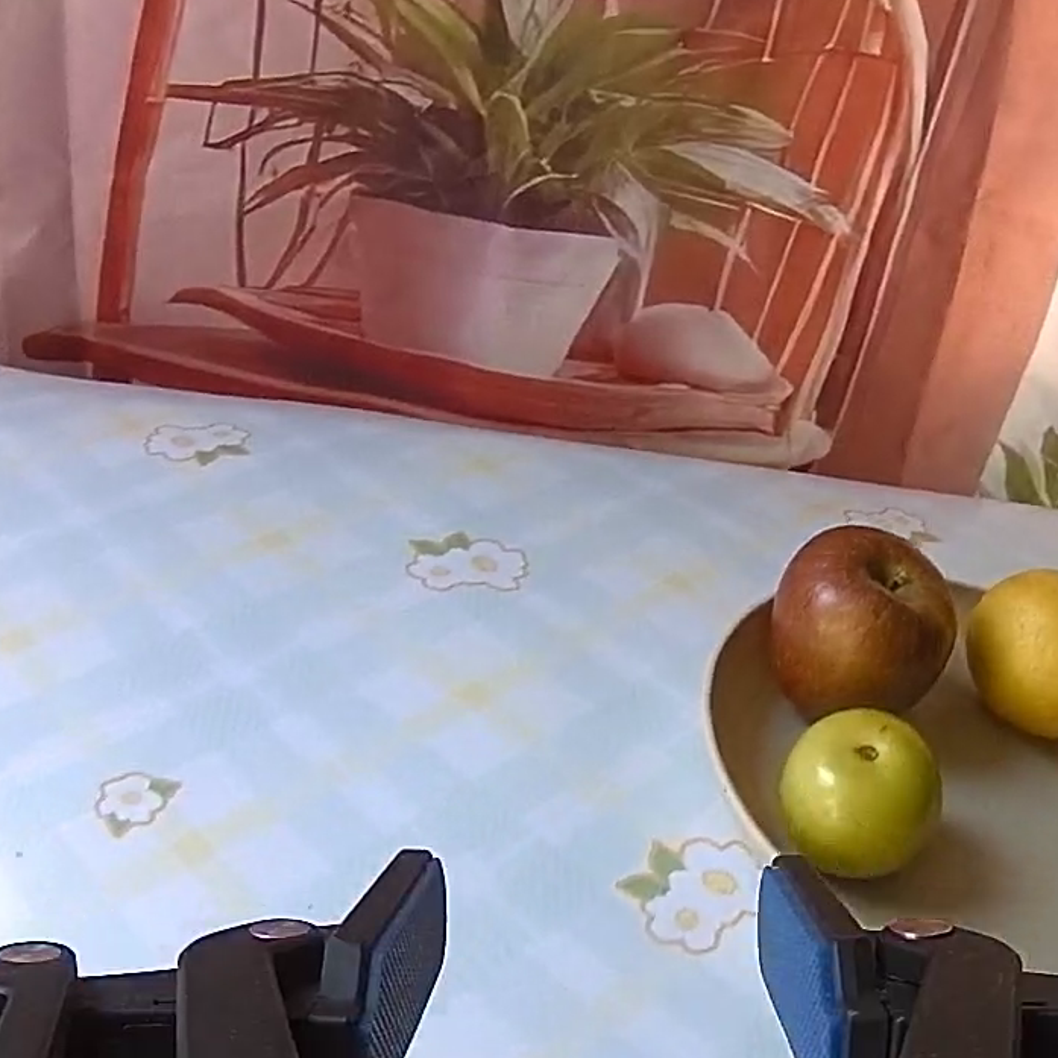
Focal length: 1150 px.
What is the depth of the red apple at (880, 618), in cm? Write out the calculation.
Physical size ~ 6.0 cm
Opposite edges: (770, 626), (955, 613)
Size in pixels = sqrt((955 - 770)**2 + (626 - 613)**2) = 185 px
Depth = focal length * physical size / size in pixels = 1150 * 6.0 / 185 = 37.3 cm
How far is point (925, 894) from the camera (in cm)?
31.8
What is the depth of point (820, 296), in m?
0.594
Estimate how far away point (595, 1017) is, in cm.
27.1
